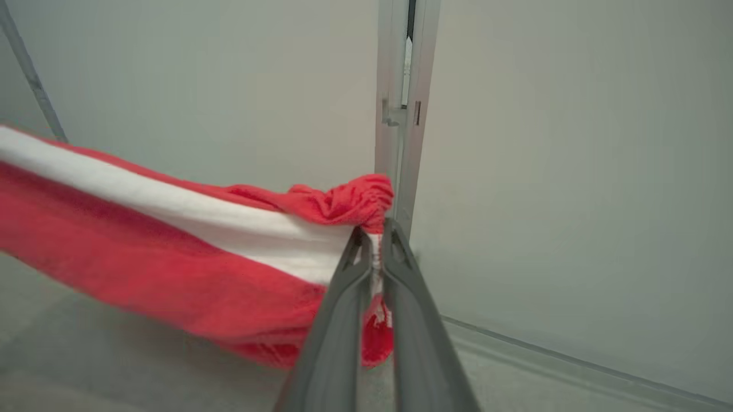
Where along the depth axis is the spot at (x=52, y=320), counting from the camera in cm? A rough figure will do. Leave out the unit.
26
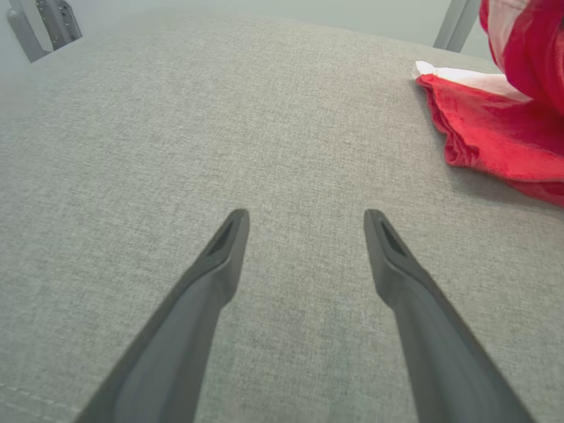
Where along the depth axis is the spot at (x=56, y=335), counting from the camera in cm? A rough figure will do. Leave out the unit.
13
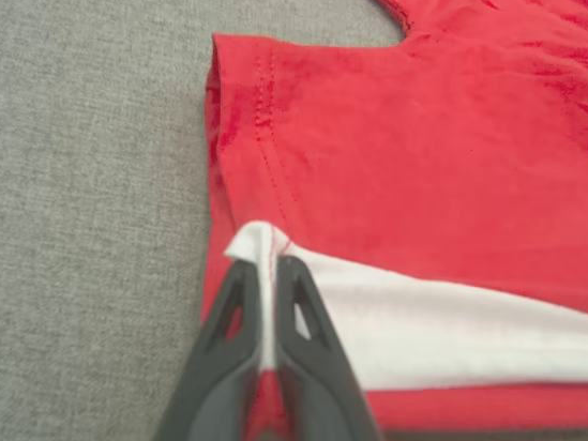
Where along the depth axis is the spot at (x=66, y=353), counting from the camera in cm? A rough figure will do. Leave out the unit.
12
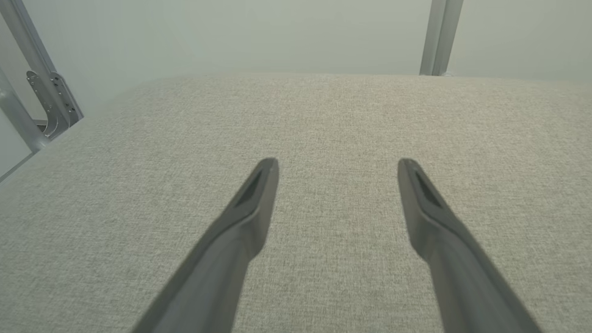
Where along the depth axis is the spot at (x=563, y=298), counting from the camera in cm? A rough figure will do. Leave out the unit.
16
